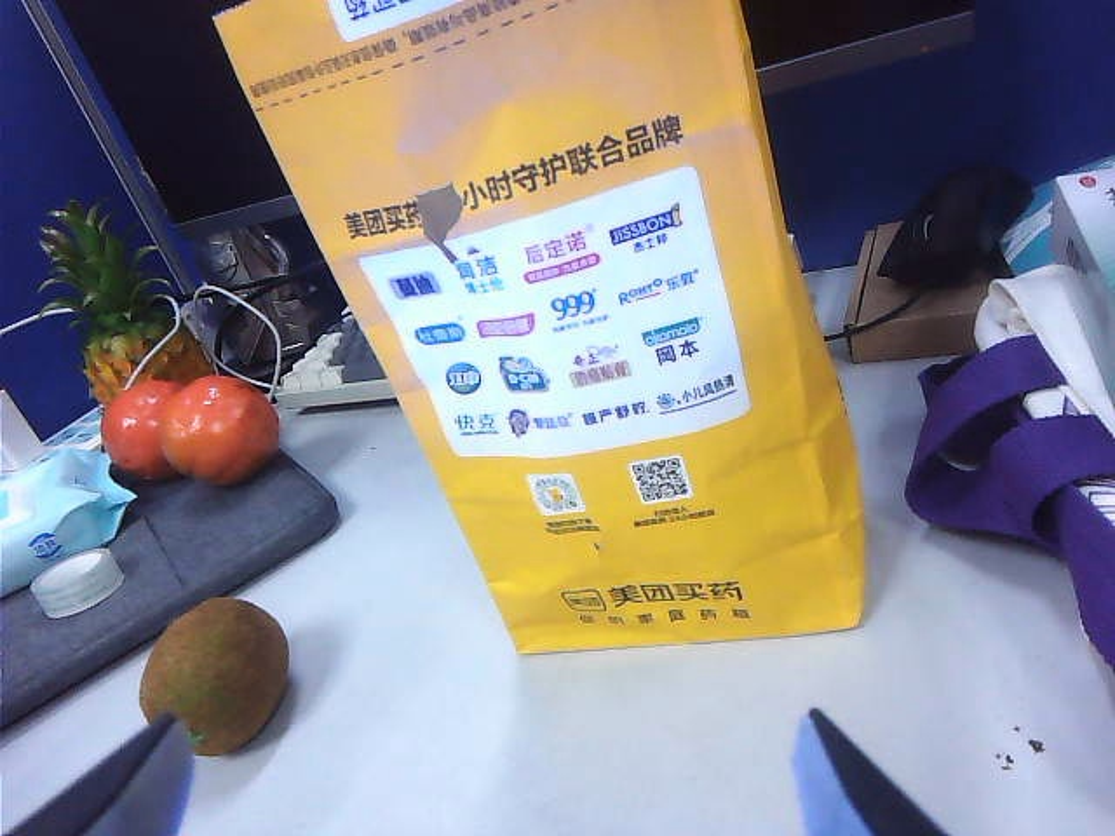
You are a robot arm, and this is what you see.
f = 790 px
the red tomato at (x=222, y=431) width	7.3 centimeters
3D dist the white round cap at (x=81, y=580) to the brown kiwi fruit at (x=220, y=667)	19.5 centimeters
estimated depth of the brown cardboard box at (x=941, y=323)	47.7 centimeters
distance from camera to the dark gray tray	52.0 centimeters
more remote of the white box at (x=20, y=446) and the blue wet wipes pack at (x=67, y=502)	The white box
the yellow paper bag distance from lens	24.3 centimeters
